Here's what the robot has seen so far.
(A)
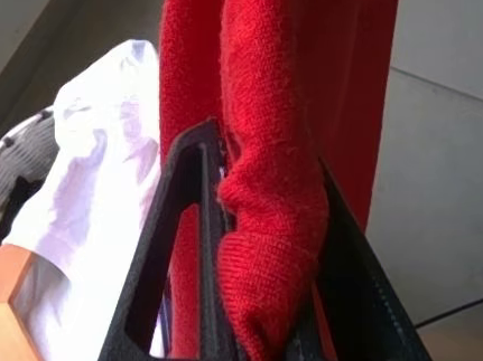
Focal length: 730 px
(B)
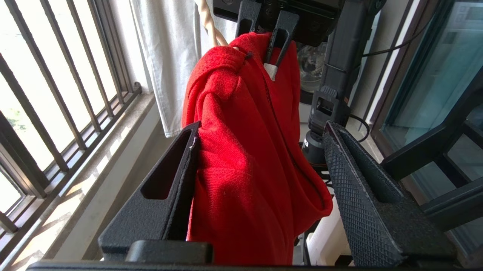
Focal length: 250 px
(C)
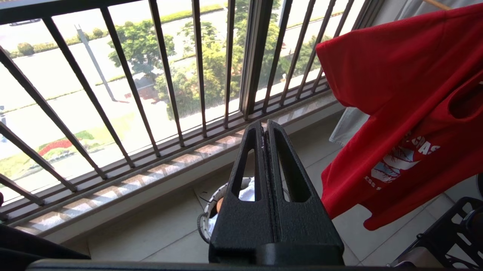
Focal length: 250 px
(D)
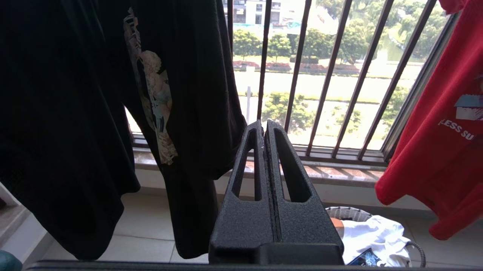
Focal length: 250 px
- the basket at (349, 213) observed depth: 963 millimetres
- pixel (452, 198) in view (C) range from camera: 1485 millimetres
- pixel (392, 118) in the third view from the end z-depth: 1681 millimetres
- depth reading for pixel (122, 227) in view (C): 1383 millimetres
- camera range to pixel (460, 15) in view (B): 1234 millimetres
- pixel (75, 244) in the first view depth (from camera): 608 millimetres
